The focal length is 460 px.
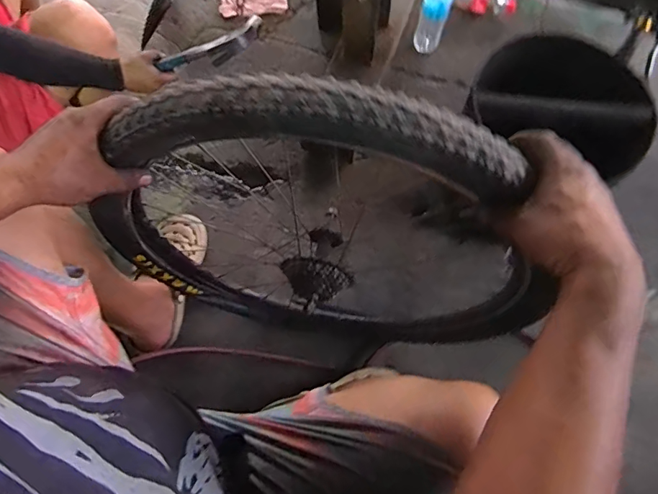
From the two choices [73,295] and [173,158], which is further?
[173,158]

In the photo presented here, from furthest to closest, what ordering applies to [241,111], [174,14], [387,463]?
[174,14] > [387,463] > [241,111]

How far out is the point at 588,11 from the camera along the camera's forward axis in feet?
3.737

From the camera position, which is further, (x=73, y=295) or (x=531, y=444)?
(x=73, y=295)

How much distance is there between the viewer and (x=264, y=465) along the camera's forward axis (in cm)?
47.0

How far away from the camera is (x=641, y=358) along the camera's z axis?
0.921 m

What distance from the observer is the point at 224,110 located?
1.268ft

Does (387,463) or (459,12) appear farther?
(459,12)

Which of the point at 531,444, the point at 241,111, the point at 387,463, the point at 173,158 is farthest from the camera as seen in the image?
the point at 173,158

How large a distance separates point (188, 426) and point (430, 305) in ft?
1.948

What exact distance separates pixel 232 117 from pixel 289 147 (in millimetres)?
686

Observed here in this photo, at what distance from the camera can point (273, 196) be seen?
3.433 ft

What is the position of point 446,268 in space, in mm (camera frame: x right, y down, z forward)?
(246, 44, 960)

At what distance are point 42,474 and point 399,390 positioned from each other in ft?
1.086

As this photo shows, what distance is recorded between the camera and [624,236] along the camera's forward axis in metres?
0.361

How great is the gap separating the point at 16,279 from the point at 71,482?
29.1cm

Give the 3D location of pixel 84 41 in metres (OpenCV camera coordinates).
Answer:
(-0.495, -0.417, 0.932)

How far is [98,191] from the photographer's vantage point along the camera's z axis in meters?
0.474

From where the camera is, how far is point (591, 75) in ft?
2.662

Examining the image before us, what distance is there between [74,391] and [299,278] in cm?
31.4

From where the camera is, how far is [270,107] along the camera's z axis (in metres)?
0.377

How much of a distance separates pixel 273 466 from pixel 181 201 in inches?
27.98

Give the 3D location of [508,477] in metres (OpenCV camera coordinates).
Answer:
(0.123, 0.157, 0.314)
